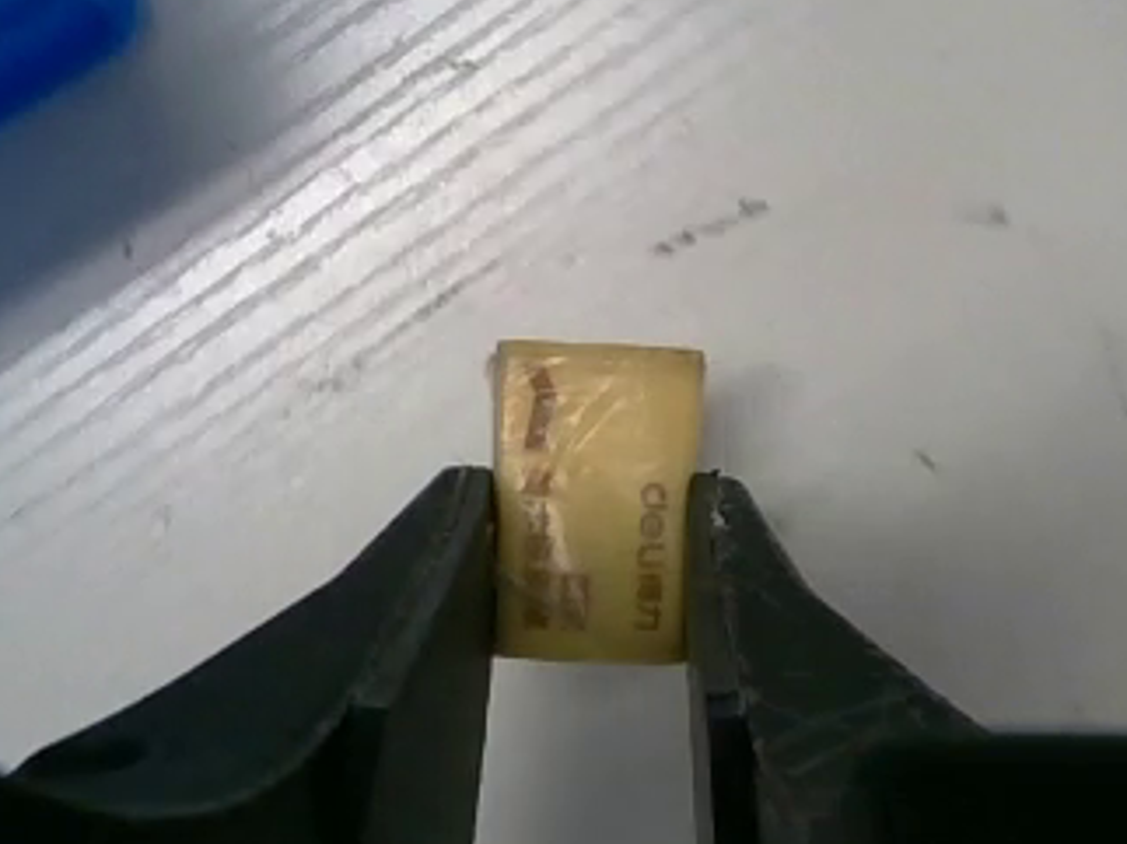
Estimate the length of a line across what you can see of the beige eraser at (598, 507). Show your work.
Physical size ≈ 3.4 cm
Edge pixels: (598, 348), (598, 660)
Size in pixels = 660 - 348 = 312 px
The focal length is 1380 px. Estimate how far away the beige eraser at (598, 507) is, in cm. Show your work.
Distance = focal length · physical size / size in pixels = 1380 · 3.4 / 312 = 15.0 cm
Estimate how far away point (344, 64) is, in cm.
17.9
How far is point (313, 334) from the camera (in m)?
0.178
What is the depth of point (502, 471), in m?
0.154
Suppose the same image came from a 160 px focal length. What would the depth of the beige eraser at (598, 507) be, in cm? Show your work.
Distance = focal length · physical size / size in pixels = 160 · 3.4 / 312 = 1.7 cm
